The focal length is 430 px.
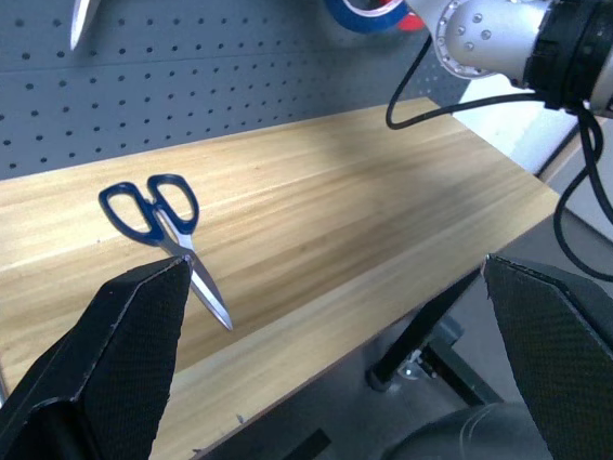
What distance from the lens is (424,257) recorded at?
0.454 metres

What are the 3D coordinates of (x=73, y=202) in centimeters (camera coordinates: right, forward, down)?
(-20.8, 37.1, -2.4)

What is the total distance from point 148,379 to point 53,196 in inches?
14.07

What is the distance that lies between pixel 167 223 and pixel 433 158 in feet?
1.268

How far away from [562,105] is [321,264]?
23.0 centimetres

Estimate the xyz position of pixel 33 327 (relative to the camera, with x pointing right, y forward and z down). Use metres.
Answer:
(-0.190, 0.289, 0.068)

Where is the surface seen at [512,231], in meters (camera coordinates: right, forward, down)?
(0.258, 0.536, 0.001)

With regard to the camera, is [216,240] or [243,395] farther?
[216,240]

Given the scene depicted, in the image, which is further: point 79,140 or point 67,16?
point 79,140

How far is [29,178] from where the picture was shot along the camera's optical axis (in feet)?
1.242

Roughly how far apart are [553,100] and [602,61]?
0.036 m

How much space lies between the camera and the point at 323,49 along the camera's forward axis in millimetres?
507

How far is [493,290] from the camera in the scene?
0.104m

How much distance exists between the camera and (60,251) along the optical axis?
33.5 cm

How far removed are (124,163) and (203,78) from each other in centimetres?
11.8

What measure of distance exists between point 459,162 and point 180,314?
0.586 m

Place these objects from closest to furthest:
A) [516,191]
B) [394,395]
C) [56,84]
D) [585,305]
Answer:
[585,305]
[56,84]
[516,191]
[394,395]

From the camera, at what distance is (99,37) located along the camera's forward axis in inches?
13.22

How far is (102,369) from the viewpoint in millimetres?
63

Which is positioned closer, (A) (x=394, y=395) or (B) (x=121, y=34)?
(B) (x=121, y=34)

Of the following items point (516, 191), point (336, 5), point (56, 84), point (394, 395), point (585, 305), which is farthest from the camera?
point (394, 395)

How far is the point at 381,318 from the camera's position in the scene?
0.381 m

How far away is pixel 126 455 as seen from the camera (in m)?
0.068
